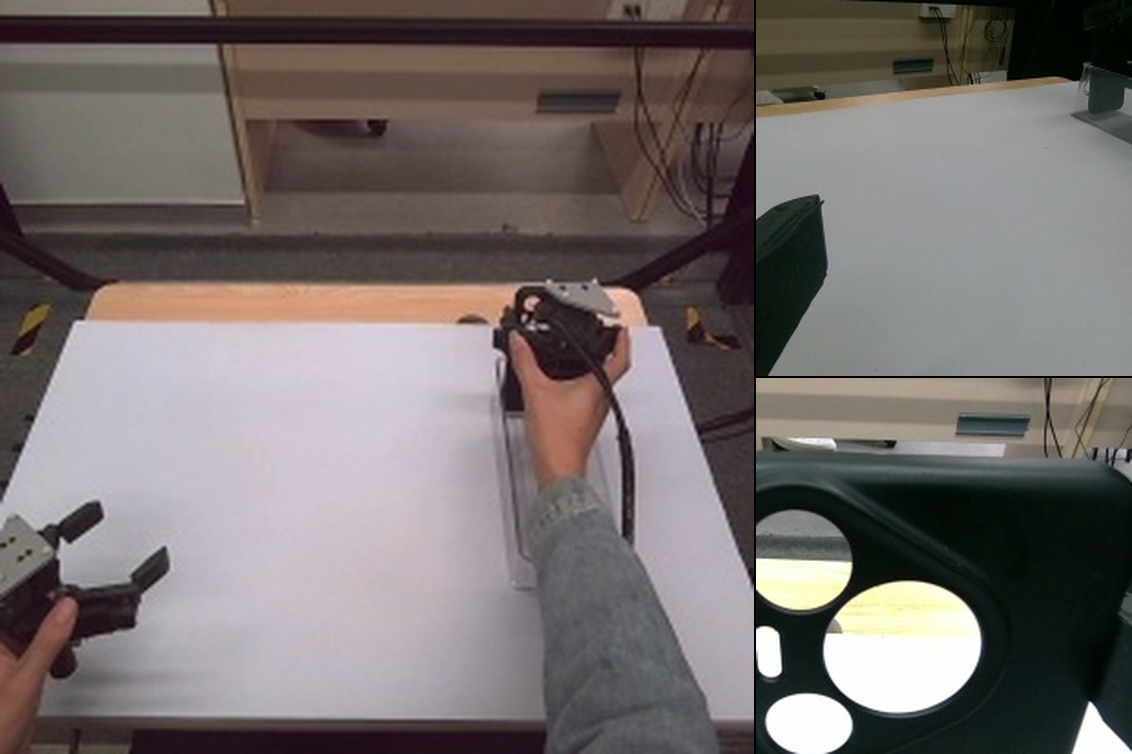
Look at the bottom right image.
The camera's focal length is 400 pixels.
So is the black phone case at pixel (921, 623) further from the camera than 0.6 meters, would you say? Nope
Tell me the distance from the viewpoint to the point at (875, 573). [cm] Around 7.3 centimeters
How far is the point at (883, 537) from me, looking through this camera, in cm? Around 7.1 centimeters
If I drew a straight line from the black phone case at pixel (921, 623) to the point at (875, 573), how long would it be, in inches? Around 8.3 inches
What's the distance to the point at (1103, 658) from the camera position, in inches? Around 3.5 inches
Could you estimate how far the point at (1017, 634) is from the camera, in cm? Around 8.3 centimeters
